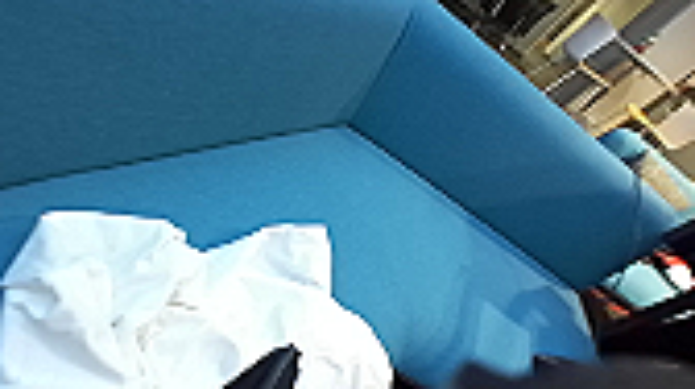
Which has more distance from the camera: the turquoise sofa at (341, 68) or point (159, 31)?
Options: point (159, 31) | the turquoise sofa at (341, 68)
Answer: the turquoise sofa at (341, 68)
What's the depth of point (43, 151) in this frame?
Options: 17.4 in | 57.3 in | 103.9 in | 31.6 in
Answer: 17.4 in
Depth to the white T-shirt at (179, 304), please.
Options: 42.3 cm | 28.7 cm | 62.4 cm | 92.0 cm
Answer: 42.3 cm
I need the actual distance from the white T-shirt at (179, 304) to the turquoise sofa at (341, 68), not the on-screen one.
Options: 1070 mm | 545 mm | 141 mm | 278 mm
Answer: 545 mm
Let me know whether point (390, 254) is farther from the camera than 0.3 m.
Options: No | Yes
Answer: Yes
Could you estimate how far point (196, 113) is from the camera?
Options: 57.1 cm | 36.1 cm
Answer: 57.1 cm
